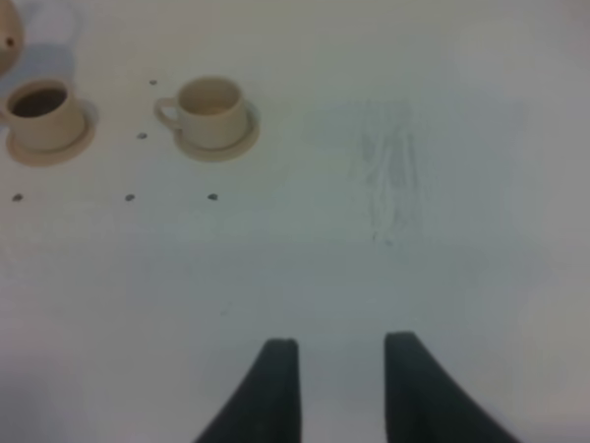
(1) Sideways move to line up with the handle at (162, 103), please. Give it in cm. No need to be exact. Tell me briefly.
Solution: Should be 13 cm left.
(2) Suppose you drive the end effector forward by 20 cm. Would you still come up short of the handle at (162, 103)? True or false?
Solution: True
